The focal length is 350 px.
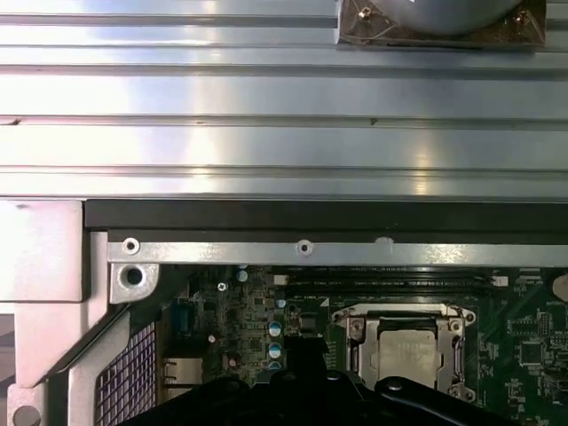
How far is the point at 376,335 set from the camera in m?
0.245

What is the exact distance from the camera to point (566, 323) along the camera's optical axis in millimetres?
252

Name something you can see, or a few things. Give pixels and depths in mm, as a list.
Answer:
- cpu [410,351]: 244 mm

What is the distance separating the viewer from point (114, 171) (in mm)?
272

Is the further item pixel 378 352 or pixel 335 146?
pixel 335 146

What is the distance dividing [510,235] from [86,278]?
124mm

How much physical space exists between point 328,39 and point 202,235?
0.239 m

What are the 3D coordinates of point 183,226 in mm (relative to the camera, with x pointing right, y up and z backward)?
(-29, -3, -101)

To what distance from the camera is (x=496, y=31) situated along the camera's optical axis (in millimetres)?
269

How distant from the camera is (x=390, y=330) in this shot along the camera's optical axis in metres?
0.246

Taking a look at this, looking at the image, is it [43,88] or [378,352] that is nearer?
[378,352]

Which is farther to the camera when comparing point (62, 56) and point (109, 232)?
point (62, 56)

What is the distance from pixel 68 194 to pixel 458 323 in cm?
30.5

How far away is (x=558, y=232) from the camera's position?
10.1 cm

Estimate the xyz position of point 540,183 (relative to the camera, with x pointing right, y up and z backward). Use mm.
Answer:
(206, 27, -278)

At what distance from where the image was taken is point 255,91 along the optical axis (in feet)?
0.919

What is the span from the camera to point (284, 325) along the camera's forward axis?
0.251 m

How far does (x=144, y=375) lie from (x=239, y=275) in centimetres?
8.4
